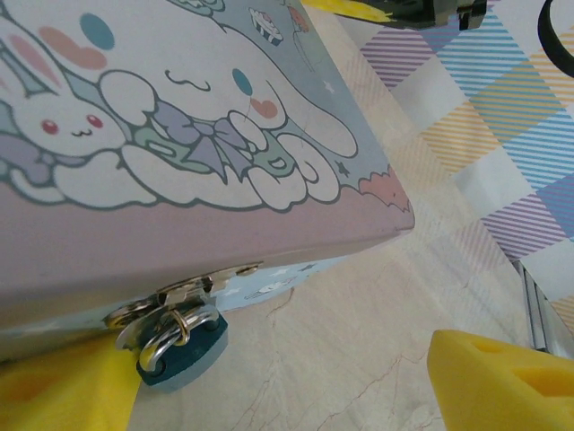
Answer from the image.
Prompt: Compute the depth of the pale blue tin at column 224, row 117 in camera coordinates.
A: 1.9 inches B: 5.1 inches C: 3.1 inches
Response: C

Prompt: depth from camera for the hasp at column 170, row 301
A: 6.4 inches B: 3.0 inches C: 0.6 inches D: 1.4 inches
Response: B

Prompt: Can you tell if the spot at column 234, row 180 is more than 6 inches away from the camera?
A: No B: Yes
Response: A

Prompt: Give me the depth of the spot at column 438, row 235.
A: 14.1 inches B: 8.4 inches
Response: A

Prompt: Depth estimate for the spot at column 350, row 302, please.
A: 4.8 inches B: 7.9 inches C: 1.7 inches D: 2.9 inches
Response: B

